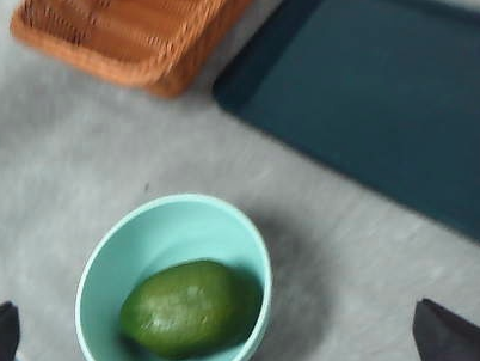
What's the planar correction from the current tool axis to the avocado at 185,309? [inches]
Left by 0.7 in, down by 3.9 in
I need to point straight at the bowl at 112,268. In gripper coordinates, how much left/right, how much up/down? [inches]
Left by 2.6 in, down by 3.8 in
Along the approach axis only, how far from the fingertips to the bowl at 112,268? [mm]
194 mm
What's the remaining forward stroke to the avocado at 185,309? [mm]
152 mm
